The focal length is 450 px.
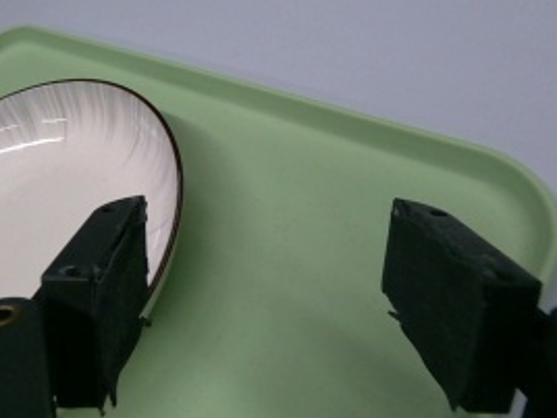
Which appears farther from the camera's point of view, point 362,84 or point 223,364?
point 362,84

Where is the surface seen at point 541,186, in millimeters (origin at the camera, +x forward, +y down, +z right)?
(163, -8, 88)

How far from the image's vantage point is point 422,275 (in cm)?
9.3

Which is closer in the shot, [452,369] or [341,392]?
[452,369]

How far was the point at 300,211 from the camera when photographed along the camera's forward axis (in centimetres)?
18.8

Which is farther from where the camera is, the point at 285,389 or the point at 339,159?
the point at 339,159

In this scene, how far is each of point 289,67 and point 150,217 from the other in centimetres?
11.0

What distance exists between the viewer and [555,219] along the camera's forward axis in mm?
157

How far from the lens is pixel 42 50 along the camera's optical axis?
0.302 meters

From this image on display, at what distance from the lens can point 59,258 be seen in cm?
7.1

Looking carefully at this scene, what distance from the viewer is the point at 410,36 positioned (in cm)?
23.2

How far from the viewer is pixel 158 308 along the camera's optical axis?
0.584 feet

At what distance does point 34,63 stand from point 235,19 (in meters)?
0.148

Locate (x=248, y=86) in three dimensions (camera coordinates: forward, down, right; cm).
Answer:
(21.9, -6.0, -1.5)

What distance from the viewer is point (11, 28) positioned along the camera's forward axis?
31.3 cm

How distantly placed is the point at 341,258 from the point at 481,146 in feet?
0.215

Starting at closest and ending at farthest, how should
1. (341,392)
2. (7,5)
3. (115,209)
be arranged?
1. (115,209)
2. (341,392)
3. (7,5)

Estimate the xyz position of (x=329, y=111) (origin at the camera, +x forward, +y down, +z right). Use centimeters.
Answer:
(20.1, -4.3, 2.2)

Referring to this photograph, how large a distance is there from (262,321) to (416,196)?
0.075m

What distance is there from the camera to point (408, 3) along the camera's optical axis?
0.245 m

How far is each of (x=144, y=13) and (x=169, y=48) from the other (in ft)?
0.170

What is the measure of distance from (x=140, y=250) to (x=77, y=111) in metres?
0.164

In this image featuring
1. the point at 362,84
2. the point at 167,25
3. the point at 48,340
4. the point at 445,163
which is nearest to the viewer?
the point at 48,340
